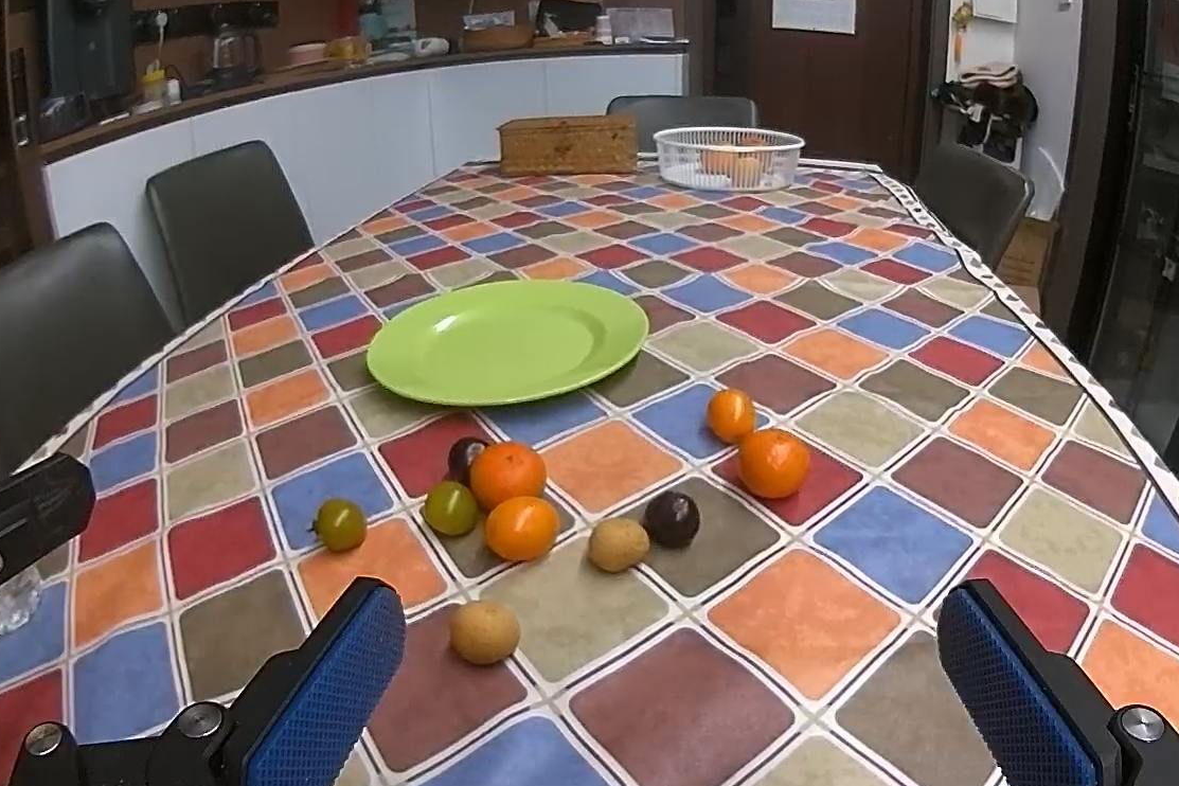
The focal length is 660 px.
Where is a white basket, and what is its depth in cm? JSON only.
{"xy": [694, 157], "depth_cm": 99.4}
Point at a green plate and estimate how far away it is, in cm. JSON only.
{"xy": [517, 339], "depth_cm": 51.7}
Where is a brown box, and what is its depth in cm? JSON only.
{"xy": [535, 143], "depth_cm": 112.3}
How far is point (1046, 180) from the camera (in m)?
1.874
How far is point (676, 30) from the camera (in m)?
2.121
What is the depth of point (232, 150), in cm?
106.7
